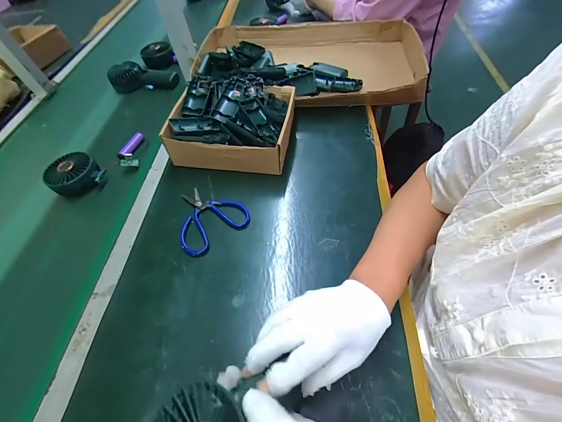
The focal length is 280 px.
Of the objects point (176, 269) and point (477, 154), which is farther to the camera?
point (176, 269)

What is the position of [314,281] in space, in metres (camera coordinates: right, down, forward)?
(0.046, 0.097, 0.385)

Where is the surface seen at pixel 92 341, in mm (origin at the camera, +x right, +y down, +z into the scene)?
(-244, 169, 359)

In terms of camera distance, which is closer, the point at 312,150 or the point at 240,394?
the point at 240,394

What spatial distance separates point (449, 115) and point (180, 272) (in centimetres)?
177.6

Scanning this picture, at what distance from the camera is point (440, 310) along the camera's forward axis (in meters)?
0.284

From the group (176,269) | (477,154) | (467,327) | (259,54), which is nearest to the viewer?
(467,327)

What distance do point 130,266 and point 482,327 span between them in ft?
1.422

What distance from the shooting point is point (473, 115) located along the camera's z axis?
1.679 meters

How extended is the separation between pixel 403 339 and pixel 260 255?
21.2 centimetres

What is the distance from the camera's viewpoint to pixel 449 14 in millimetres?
790

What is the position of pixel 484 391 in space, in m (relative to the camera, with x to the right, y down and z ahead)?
(0.166, 0.147, 0.228)

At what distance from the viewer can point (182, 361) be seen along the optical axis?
33.5cm

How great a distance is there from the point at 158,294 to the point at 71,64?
2.463 ft

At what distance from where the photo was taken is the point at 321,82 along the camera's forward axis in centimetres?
60.0

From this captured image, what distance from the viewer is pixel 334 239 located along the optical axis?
422 mm

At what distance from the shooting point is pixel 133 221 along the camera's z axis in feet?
1.558

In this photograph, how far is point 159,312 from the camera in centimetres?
37.2

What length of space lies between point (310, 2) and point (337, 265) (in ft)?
2.823

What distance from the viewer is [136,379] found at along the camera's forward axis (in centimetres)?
32.7

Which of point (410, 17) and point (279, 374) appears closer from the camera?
point (279, 374)

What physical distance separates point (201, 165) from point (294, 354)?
0.363 metres

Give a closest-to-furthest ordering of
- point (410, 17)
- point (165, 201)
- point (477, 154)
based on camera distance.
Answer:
point (477, 154) < point (165, 201) < point (410, 17)
